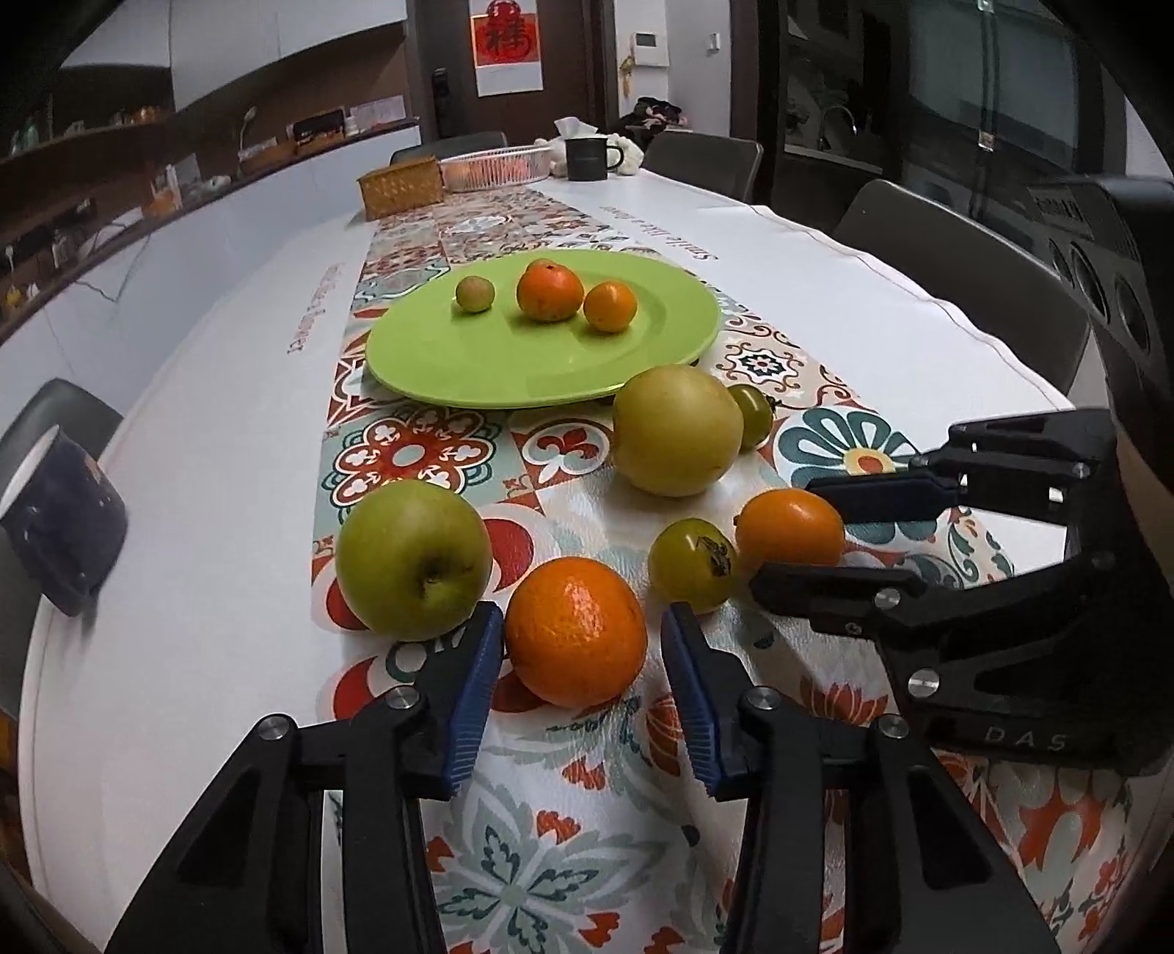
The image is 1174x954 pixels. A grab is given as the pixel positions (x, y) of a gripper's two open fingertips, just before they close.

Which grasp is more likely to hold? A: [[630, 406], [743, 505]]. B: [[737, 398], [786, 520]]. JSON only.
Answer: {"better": "A", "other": "slips"}

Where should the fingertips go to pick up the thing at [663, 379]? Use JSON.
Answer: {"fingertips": [[575, 463], [768, 447]]}

